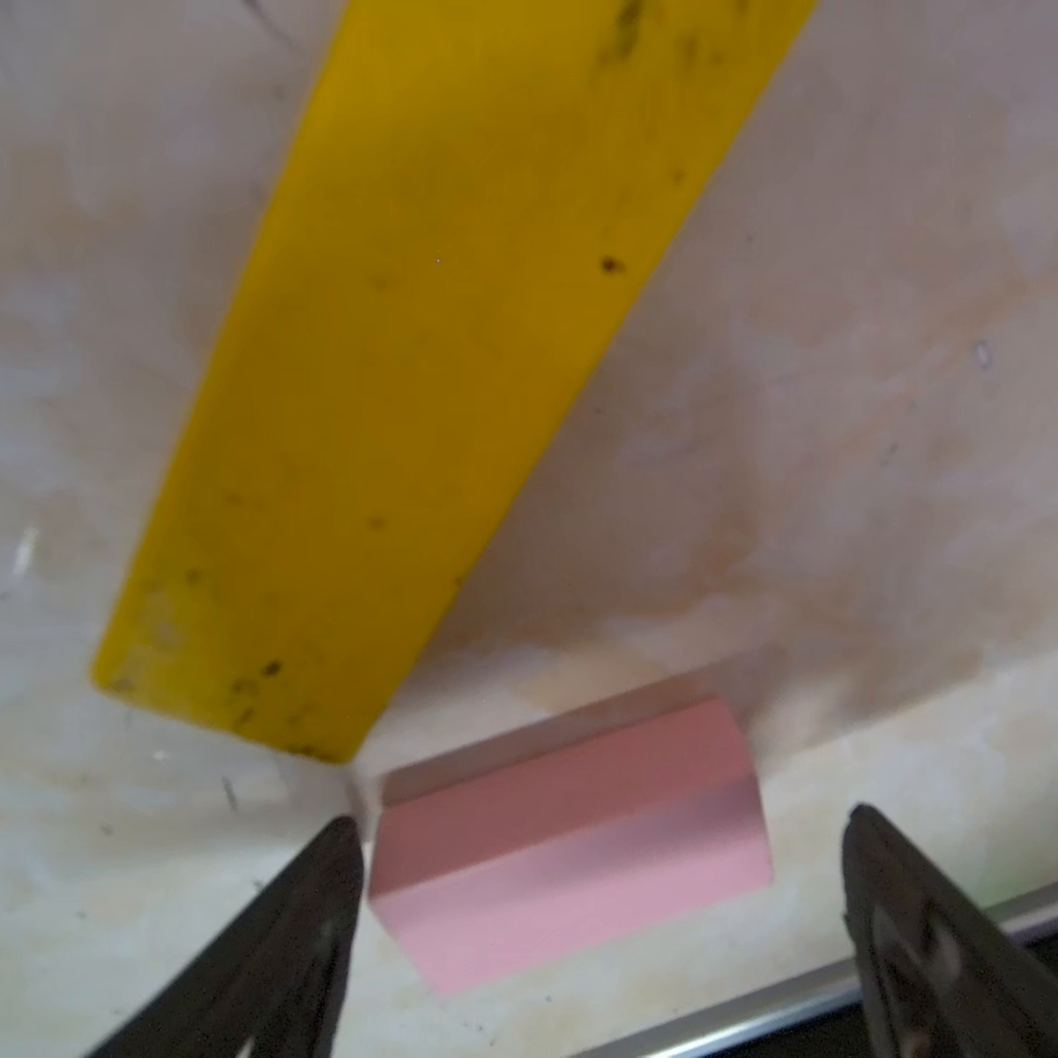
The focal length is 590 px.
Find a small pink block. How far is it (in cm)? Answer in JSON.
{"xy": [568, 861], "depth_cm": 9.2}
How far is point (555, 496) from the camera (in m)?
0.079
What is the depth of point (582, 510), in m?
0.081
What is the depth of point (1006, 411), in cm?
8.5
